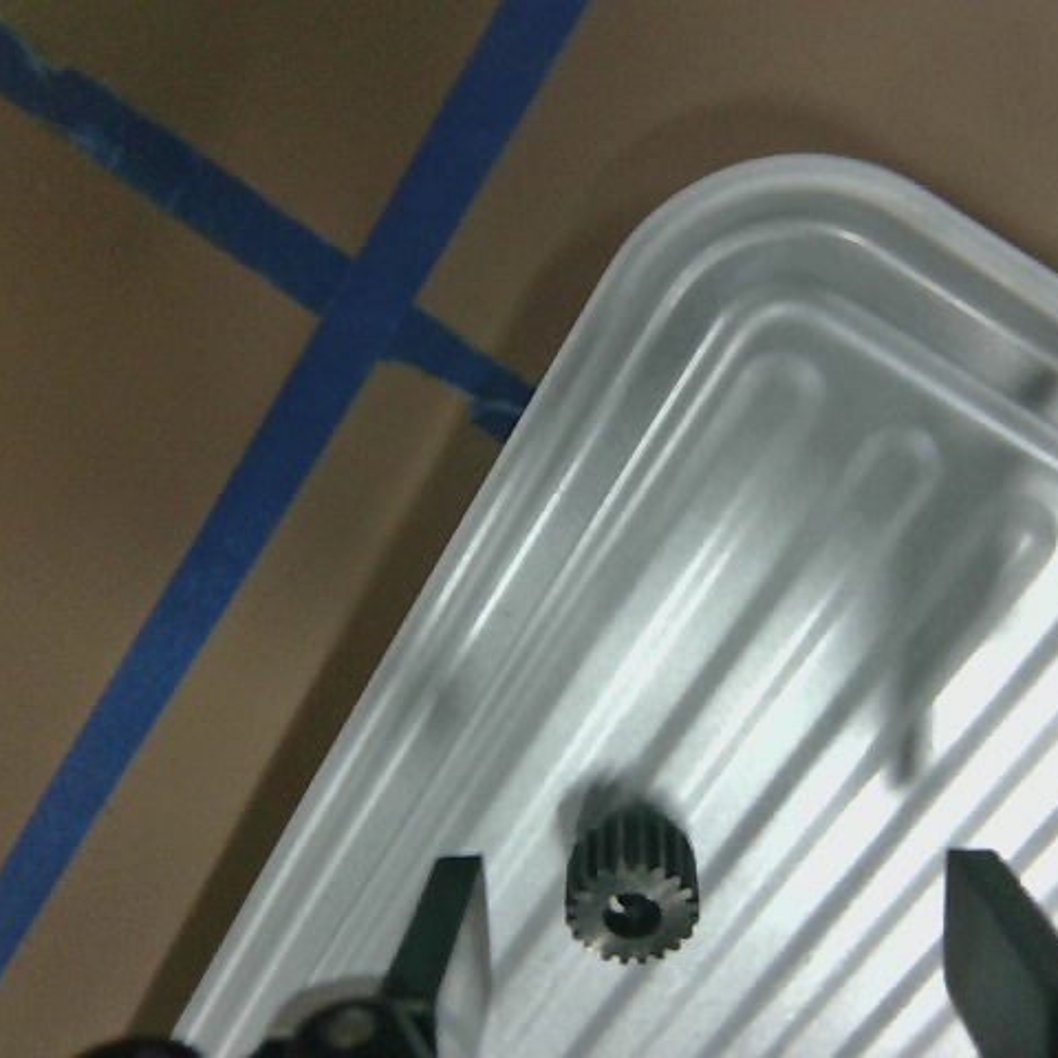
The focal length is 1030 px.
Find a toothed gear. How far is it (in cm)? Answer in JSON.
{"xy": [629, 887], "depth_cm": 16.2}
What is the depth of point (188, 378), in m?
0.154
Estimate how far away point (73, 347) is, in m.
0.154
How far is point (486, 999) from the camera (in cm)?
15.0
